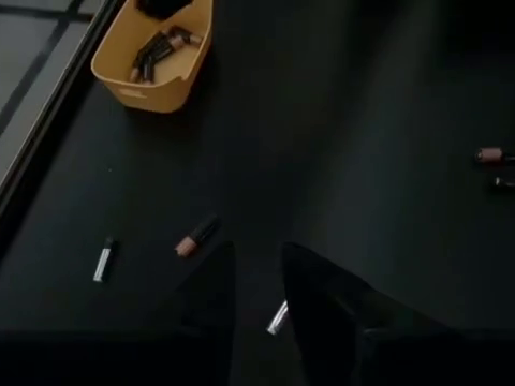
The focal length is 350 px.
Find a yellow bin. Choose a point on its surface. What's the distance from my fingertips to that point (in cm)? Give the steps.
Where the fingertips would meet: pixel (258, 256), depth ~ 11.0 cm
Yellow bin: pixel (161, 97), depth ~ 37.4 cm
Forward = object depth - fingertip depth = 37.4 - 11.0 = 26.4 cm
Right of the fingertips ~ -8.0 cm
Down from the fingertips ~ -12.6 cm
Total distance = sqrt(forward**2 + right**2 + down**2) = sqrt(26.4**2 + (-8.0)**2 + (-12.6)**2) = 30.3 cm
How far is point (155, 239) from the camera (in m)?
0.347
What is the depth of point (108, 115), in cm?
41.9
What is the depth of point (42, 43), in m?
1.774
